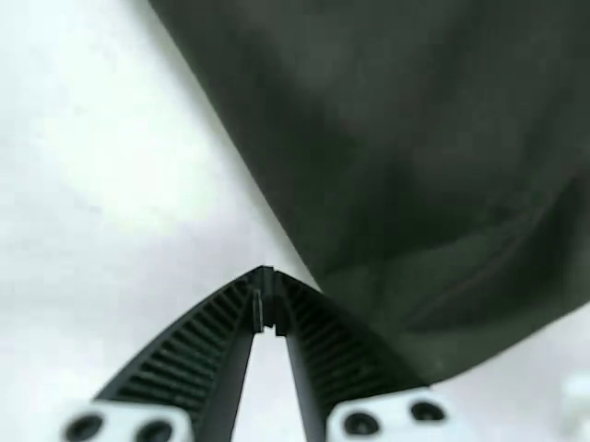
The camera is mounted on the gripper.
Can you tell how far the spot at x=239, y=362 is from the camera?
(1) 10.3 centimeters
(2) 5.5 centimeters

1

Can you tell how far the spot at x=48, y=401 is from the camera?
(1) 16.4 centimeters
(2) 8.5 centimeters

1

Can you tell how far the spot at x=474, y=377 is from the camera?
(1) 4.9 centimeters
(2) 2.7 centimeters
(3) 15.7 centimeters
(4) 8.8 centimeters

3

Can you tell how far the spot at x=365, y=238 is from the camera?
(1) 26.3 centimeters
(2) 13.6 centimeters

2

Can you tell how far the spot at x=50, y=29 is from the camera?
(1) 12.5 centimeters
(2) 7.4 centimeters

1

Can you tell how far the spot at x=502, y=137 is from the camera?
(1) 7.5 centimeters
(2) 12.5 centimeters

2

